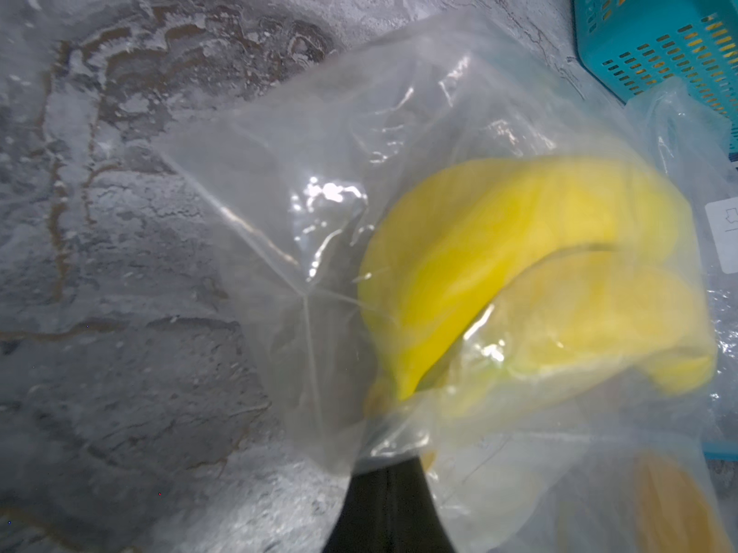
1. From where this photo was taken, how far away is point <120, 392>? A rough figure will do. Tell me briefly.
About 0.11 m.
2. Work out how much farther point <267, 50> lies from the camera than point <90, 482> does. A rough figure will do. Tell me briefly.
Around 0.04 m, I think.
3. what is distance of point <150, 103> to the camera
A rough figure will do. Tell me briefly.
About 0.12 m.
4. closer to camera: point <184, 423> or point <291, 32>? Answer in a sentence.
Point <184, 423> is closer.
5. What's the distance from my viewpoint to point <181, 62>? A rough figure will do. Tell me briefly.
0.12 m or so.
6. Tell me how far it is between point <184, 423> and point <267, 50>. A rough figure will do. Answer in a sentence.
It's about 0.15 m.
